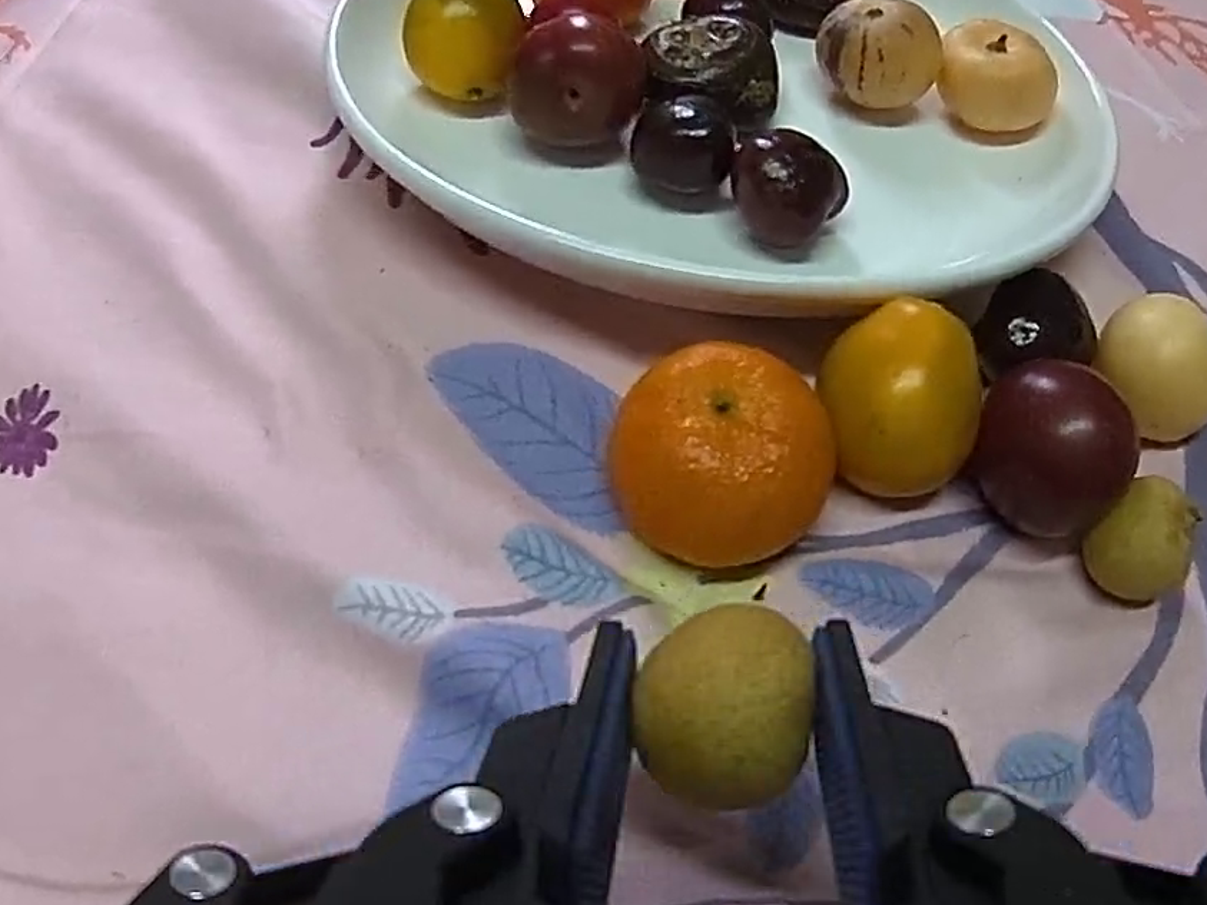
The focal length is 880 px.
Which side of the image would the dark purple fruit seen at (683,142) move toward on its way to the white plate seen at (945,212), the left or the right?
right
Is the dark purple fruit seen at (683,142) narrower than a width of 0.06 metres?
yep
To put the yellow fruit seen at (898,381) where the dark purple fruit seen at (683,142) is, should it go right or left in the photo?
left
Toward the yellow fruit seen at (898,381), does the dark purple fruit seen at (683,142) need to move up or down in the image?
down
In the image, to move the yellow fruit seen at (898,381) to the white plate seen at (945,212), is the direction down or up?
up
